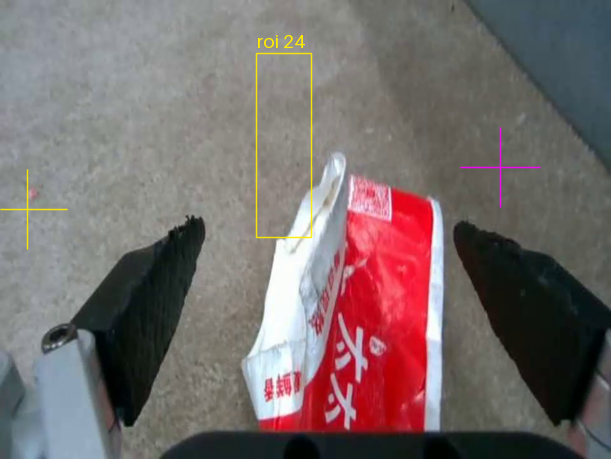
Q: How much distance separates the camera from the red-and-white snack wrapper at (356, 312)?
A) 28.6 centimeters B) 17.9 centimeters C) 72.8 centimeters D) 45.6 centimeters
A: B) 17.9 centimeters
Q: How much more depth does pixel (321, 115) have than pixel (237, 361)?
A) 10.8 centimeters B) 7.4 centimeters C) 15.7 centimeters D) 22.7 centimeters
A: A) 10.8 centimeters
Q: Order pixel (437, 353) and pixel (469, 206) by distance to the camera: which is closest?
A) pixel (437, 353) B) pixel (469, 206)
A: A) pixel (437, 353)
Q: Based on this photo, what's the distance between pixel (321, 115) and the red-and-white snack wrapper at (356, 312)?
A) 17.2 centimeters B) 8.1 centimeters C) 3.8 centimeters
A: A) 17.2 centimeters
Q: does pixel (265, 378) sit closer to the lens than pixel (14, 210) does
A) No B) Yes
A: B) Yes
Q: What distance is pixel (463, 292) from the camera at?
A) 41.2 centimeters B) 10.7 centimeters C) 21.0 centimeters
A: C) 21.0 centimeters
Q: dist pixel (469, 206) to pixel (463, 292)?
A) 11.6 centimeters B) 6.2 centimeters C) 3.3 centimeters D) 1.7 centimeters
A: B) 6.2 centimeters
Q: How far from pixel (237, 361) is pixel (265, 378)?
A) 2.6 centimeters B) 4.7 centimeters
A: B) 4.7 centimeters
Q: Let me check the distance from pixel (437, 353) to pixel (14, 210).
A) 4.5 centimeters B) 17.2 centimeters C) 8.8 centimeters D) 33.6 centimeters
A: D) 33.6 centimeters
